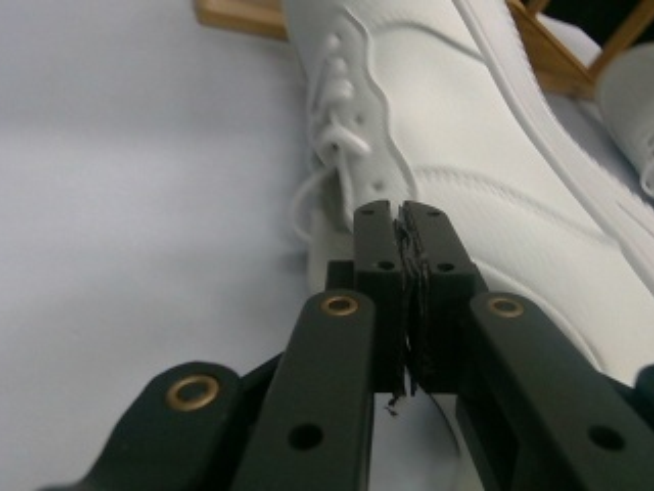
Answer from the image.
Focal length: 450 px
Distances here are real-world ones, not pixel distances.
Operator: distance from the spot at pixel (174,140) to the spot at pixel (630,31)? Round it. Reply in plain English.
Robot: About 51 cm, straight-line.
Operator: From the camera's point of view, is the spot at pixel (342,314) more than 6 cm away? Write 1 for yes and 0 for no.
Robot: 1
Operator: Distance from the spot at pixel (311,395) to the spot at pixel (303,172)? Round it. Reply in plain English.
Robot: It's about 18 cm.
Operator: Less than 3 cm from the camera: is that where the spot at pixel (311,395) is? Write 1 for yes and 0 for no.
Robot: 0
Operator: What's the camera's distance to the spot at pixel (174,140)? Round it. Reply in plain English.
Robot: It's 21 cm away.
Operator: How far away does the spot at pixel (630,31) sit from the point where this was shot? Round it. Reply in plain English.
Robot: Around 46 cm.
Operator: Which would the camera see as farther away: the spot at pixel (622,43) or the spot at pixel (303,172)? Reply in plain English.
Robot: It's the spot at pixel (622,43).
Operator: How far does the spot at pixel (254,152) lie from the point of view of this shot? Round it. Reply in plain English.
Robot: Roughly 23 cm.
